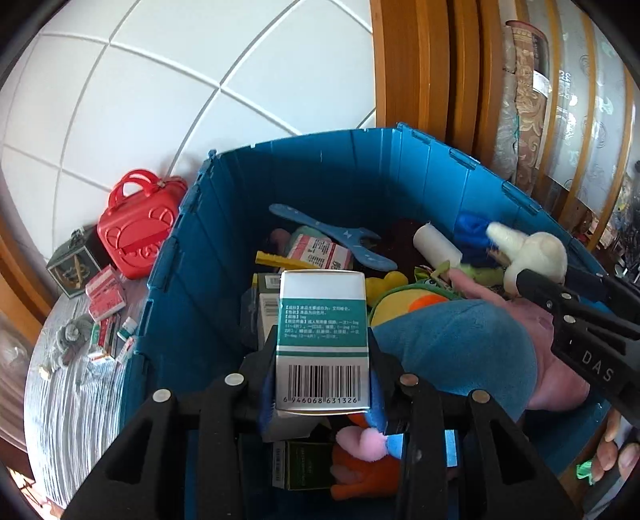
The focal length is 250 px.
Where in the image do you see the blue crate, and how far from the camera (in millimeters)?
(224,239), 326 millimeters

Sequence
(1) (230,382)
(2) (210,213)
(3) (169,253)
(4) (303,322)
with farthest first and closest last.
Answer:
(2) (210,213) → (3) (169,253) → (4) (303,322) → (1) (230,382)

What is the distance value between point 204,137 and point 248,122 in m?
0.135

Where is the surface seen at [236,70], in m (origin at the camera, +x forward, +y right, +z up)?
(0.468, -0.227, 0.538)

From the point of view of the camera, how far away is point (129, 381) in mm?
96

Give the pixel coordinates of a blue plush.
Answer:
[459, 340]

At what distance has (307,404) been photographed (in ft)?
0.280

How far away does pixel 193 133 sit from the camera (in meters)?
0.552

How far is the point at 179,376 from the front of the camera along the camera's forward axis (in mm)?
144

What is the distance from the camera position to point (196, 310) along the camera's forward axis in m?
0.201

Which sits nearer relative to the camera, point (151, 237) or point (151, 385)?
point (151, 385)

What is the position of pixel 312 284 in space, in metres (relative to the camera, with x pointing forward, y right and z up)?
(0.109, -0.004, -0.006)

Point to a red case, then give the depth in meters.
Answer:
(135, 228), 0.502 meters

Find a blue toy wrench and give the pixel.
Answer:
(333, 233)

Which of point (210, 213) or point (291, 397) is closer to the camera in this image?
point (291, 397)

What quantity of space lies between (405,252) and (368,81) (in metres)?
0.548

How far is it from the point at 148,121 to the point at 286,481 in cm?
82.4

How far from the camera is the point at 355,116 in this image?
24.72 inches

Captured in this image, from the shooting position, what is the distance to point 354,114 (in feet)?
2.047

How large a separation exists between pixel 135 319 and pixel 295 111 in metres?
0.728

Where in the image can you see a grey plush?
(69, 336)

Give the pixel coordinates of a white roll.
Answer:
(435, 242)

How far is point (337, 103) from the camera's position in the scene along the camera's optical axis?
0.596 m
